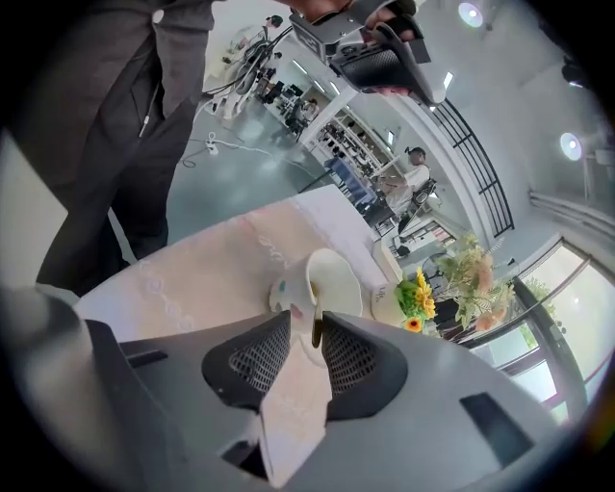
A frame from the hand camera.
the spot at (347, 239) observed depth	0.5 metres.
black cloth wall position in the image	Not found.
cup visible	Yes.
